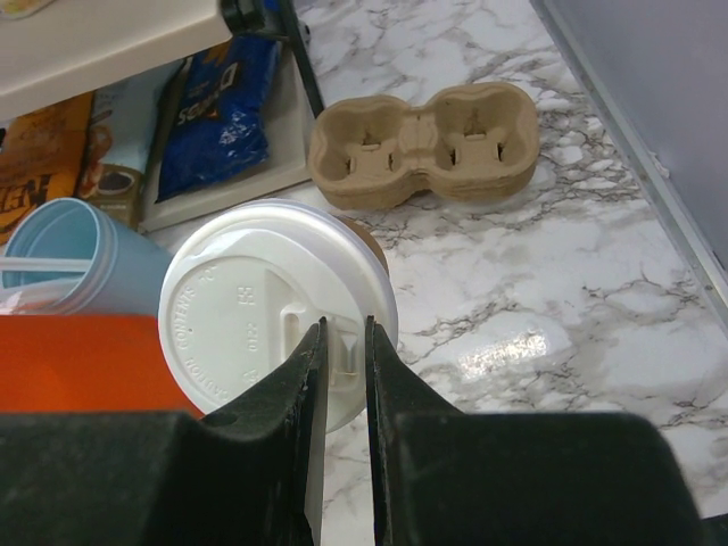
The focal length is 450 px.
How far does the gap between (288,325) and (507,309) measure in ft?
1.06

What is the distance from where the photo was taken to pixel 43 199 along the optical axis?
1.709ft

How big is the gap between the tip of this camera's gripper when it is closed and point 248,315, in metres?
0.04

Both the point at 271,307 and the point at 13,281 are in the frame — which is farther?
the point at 13,281

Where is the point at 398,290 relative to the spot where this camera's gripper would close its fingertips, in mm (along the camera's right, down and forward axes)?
(39, -4, 313)

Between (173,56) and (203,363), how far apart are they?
0.28 m

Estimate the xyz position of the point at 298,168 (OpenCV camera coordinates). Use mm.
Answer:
(-77, -119, 499)

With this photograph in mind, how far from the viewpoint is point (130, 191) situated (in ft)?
1.68

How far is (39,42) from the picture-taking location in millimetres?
361

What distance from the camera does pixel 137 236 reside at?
1.448ft

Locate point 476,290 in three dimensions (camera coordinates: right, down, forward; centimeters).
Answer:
(10.8, 1.5, 44.3)

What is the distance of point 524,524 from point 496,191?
15.97 inches

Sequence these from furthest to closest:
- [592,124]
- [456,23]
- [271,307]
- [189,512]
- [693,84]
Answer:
1. [456,23]
2. [592,124]
3. [693,84]
4. [271,307]
5. [189,512]

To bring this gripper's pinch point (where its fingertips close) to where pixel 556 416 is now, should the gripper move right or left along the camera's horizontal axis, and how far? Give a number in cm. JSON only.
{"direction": "right", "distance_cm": 2.1}

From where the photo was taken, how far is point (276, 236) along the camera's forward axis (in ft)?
0.46

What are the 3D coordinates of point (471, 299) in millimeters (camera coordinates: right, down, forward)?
(103, 24, 441)

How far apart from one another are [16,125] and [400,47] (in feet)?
1.81

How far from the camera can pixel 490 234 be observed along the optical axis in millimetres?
458

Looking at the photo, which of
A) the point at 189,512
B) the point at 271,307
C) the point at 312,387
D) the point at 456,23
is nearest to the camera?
the point at 189,512

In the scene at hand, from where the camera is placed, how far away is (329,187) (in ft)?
1.39

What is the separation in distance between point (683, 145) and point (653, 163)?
0.03 m

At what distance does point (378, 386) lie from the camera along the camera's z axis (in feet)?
0.30

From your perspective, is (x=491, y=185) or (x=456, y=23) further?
(x=456, y=23)

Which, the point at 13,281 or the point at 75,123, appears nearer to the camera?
the point at 13,281

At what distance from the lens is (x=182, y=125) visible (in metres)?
0.54

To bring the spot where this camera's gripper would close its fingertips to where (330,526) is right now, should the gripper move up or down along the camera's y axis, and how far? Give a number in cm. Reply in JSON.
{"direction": "down", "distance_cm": 21.0}

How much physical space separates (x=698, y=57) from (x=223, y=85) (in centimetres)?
44.7
